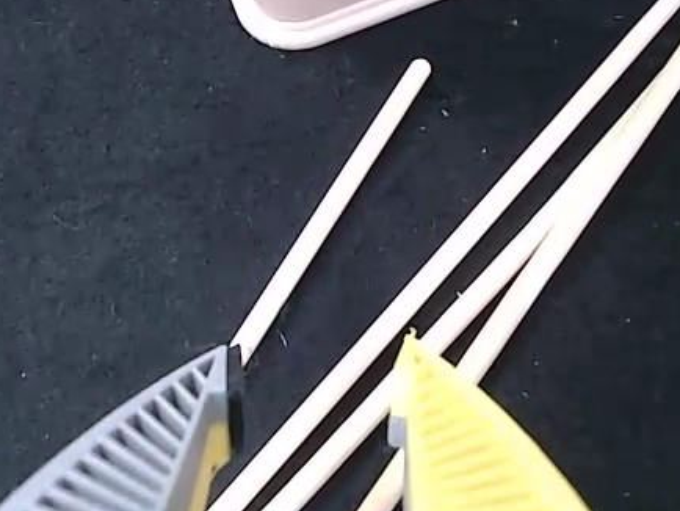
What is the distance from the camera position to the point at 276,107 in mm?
190

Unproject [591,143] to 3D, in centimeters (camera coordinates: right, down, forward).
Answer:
(6.1, -2.7, 18.0)

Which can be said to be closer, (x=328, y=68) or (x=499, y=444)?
(x=499, y=444)

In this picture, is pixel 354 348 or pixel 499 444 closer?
pixel 499 444

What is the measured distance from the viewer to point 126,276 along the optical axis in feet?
0.574

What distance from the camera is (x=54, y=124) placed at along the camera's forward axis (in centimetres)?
19.3

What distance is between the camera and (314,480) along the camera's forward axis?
0.501ft

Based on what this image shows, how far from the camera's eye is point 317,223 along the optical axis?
17.5cm

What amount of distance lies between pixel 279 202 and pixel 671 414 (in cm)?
9.9

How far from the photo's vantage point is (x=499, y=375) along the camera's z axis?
0.528 feet

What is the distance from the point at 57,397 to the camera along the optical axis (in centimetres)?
16.4

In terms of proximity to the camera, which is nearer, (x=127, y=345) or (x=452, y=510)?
(x=452, y=510)

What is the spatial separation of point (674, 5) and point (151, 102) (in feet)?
0.457

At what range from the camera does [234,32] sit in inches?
7.90

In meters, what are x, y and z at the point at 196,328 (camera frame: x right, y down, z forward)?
(-0.034, 0.018, 0.169)

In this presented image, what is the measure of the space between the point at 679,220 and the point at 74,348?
0.145 meters

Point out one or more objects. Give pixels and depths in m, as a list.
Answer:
- single chopstick [329,209]: 0.177 m

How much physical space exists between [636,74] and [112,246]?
0.457ft
